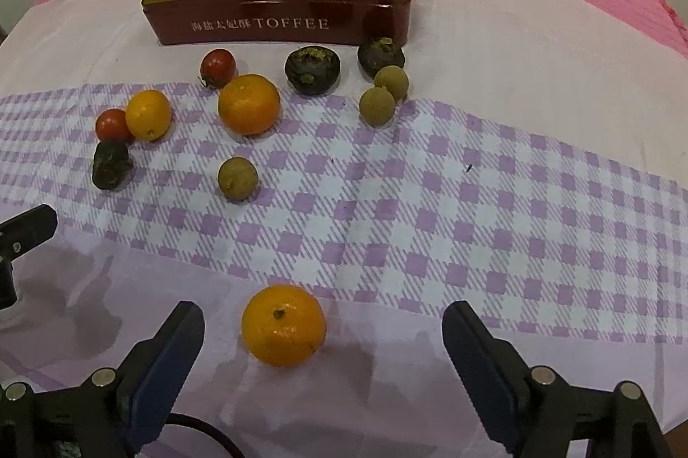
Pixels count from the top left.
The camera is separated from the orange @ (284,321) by 15.1 cm.
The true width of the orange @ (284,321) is 4.0 cm.
